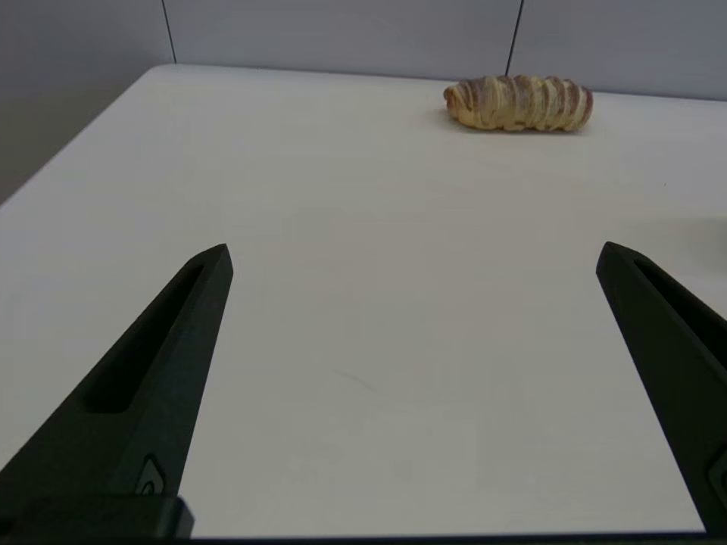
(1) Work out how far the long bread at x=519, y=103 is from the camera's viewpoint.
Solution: The camera is 0.472 m from the long bread at x=519, y=103.
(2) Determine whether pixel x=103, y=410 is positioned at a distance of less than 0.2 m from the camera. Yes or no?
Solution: Yes
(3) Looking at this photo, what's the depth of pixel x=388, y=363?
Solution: Roughly 0.269 m.
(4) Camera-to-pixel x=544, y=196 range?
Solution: 0.404 m.
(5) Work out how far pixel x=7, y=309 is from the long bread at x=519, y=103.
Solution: About 0.445 m.
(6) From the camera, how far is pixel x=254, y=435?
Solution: Its depth is about 0.235 m.
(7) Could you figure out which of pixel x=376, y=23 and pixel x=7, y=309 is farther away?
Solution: That's pixel x=376, y=23.
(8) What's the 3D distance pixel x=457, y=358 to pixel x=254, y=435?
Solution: The distance is about 0.116 m.
